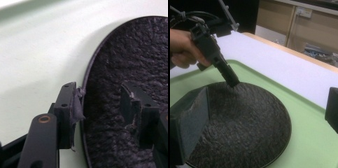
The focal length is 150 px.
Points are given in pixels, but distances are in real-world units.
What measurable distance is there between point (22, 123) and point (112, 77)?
0.275 feet

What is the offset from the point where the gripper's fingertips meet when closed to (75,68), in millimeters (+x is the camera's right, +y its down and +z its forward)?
(-20, -22, 32)

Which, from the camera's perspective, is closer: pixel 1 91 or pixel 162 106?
pixel 1 91

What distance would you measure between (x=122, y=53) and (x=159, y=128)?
95 millimetres

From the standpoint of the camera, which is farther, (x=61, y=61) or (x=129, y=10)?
(x=129, y=10)

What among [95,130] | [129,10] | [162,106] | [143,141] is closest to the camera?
[143,141]

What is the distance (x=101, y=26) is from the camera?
166mm

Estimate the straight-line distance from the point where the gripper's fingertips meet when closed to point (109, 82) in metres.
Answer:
0.022

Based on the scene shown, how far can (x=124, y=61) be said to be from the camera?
0.147m

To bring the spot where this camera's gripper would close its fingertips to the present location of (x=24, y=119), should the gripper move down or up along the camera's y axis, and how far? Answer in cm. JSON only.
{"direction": "down", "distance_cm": 2.1}

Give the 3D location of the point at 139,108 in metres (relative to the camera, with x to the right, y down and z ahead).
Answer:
(0.028, 0.012, 0.075)

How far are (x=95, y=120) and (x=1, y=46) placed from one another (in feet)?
0.334

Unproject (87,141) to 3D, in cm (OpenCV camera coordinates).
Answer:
(0.2, 3.9, 10.3)

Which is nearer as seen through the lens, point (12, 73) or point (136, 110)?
point (136, 110)

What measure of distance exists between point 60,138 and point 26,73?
7.9 cm

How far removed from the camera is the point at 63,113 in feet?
0.242

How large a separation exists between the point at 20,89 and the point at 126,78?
94 mm

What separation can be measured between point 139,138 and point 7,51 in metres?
0.123

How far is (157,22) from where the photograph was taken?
0.172 meters

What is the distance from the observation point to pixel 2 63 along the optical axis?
0.129 meters

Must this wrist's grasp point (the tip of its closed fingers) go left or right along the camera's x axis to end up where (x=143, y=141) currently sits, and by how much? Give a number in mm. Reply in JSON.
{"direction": "right", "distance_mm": 18}

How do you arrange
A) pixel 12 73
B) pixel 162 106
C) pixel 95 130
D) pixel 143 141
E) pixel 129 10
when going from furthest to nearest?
pixel 129 10, pixel 162 106, pixel 12 73, pixel 95 130, pixel 143 141

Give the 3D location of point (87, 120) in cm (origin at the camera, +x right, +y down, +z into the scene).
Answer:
(0.3, 2.6, 10.9)

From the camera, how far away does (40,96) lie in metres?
0.130

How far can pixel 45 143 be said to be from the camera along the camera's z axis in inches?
2.17

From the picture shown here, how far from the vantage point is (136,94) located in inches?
3.30

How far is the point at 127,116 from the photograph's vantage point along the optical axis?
0.089 metres
